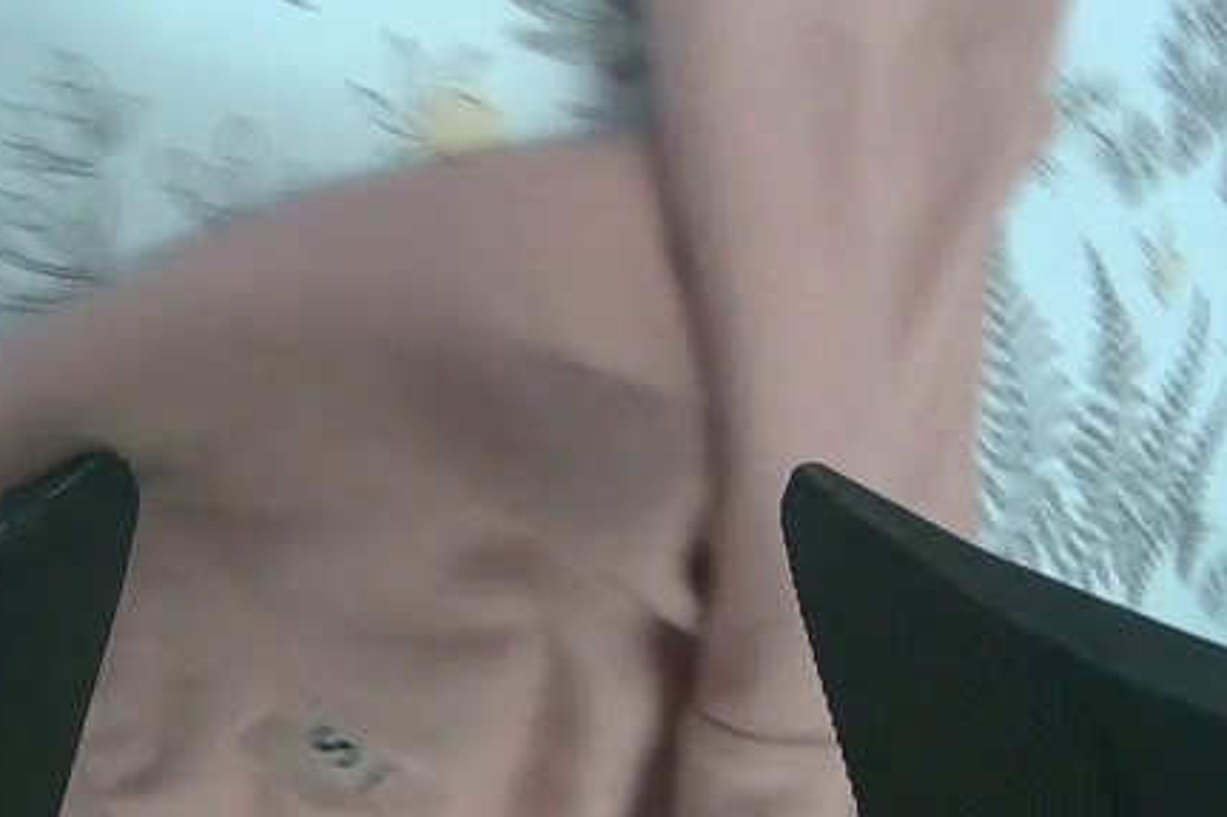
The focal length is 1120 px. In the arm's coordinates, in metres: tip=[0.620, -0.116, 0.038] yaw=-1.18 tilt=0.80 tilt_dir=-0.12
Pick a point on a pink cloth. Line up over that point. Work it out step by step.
Pink cloth: pixel (465, 425)
Spot straight below the gripper: (401, 453)
Gap right in the picture ~ 0.009 m
Gap up in the picture ~ 0.004 m
Picture right, in the arm's axes = (cos(yaw), sin(yaw)) = (cos(-1.18), sin(-1.18)) = (0.381, -0.925)
Picture up, in the arm's axes = (-sin(yaw), cos(yaw)) = (0.925, 0.381)
Move = gap right * picture right + gap up * picture up = 0.009 * (0.381, -0.925) + 0.004 * (0.925, 0.381) = (0.007, -0.007) m
Goal = tip + move = (0.620, -0.116) + (0.007, -0.007) = (0.627, -0.123) m
Distance to move = sqrt(0.007**2 + (-0.007)**2) = 0.010 m
Lined up before the move (within 0.02 m)? 0.010 < 0.02, so yes
